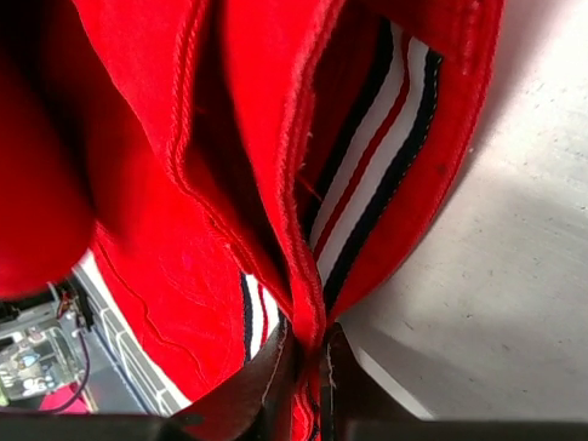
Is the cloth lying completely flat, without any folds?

No, it is bunched and folded.

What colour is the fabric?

The fabric is mostly bright red.

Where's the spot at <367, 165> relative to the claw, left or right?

right

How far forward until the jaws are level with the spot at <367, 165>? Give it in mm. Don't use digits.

seven millimetres

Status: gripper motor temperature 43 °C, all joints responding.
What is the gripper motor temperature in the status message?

The gripper motor temperature is 43 °C.

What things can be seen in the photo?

There is a piece of cloth with stripes, a pale surface, dark gripper tips at the bottom edge, and some blurry clutter at the lower left.

